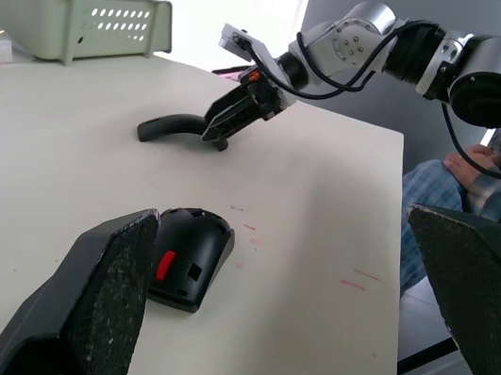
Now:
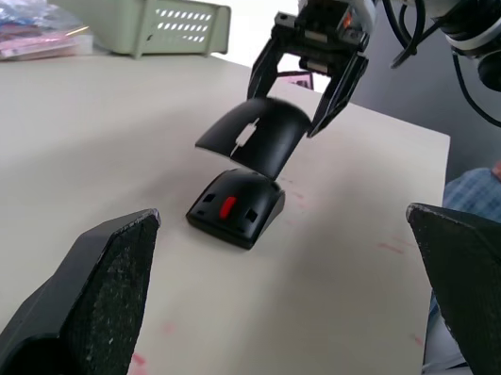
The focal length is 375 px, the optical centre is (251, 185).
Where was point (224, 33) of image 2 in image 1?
[166, 31]
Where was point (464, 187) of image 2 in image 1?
[418, 180]
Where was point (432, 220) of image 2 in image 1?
on the gripper
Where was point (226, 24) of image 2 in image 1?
[168, 21]
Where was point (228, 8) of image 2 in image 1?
[169, 3]
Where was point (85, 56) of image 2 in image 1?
[4, 64]
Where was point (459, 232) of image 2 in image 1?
on the gripper
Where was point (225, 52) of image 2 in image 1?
[168, 51]
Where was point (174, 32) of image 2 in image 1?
[108, 32]
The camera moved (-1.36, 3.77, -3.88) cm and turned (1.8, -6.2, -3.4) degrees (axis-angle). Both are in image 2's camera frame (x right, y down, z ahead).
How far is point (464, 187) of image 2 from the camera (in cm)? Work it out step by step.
Match in image 1: (418, 180)
Lens distortion: small
Without the rotation = (418, 180) rotated by (-1.8, 6.2, 3.4) degrees = (469, 204)
Shift in y = 204 - 187 = 17 px
Pixels from centre = 204 - 185 = 19 px
Depth = (focal length * move down - pixels from centre * move ahead) / shift = (375 * 3.77 - 19 * (-3.88)) / 17 = (1413.75 - (-73.72)) / 17 = 1487.47 / 17 = 87.5 cm
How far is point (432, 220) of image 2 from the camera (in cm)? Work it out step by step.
Match in image 1: it moves with the camera, so can't triangulate
Estimated depth: about 9.1 cm
